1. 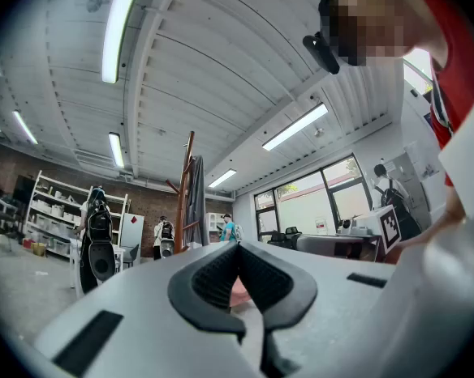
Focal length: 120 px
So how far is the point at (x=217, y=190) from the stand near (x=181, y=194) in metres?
4.40
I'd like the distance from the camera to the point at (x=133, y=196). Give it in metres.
3.07
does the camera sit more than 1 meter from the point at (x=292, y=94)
yep
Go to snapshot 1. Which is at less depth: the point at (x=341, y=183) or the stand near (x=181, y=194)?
stand near (x=181, y=194)
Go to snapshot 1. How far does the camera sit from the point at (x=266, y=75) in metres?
1.20
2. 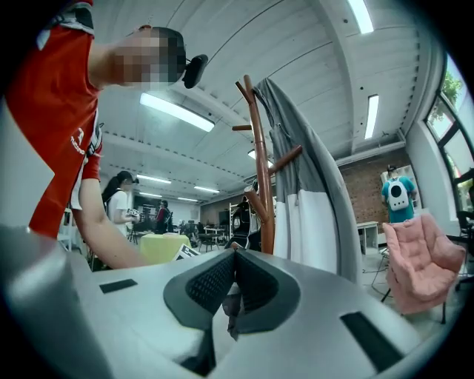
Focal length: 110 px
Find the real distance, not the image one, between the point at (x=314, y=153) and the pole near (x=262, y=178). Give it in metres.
0.12
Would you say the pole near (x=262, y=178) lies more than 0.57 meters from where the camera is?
nope
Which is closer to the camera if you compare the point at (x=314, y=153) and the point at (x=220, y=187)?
point at (x=314, y=153)
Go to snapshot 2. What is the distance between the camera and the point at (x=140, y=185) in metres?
3.82
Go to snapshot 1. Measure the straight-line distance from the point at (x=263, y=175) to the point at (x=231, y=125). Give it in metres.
2.31
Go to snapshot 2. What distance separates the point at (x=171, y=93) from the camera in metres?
1.26
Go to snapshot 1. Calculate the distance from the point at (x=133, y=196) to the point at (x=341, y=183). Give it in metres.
5.86
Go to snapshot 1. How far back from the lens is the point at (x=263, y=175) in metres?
3.99
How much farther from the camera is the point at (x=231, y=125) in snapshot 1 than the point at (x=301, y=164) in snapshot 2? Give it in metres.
1.80
